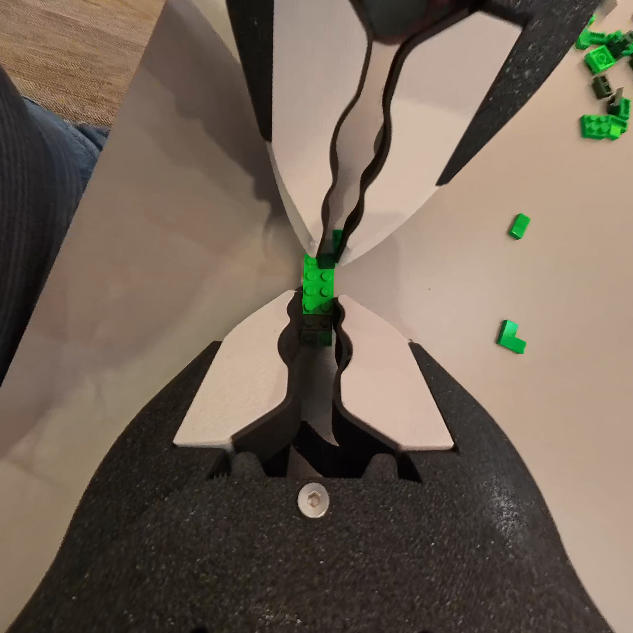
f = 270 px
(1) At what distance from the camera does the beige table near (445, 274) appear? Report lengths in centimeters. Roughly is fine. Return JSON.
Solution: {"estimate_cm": 16}
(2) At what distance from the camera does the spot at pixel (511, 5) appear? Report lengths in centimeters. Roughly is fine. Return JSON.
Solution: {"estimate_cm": 7}
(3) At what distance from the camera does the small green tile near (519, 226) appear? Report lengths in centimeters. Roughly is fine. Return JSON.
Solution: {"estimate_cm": 17}
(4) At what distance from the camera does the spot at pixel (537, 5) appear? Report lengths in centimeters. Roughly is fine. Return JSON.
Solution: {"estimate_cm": 6}
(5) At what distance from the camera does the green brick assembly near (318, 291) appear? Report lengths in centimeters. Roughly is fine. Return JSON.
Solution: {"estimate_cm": 14}
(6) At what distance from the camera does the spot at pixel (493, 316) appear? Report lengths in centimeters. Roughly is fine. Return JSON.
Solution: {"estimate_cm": 16}
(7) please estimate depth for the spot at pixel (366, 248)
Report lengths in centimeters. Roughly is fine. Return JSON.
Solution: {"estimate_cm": 13}
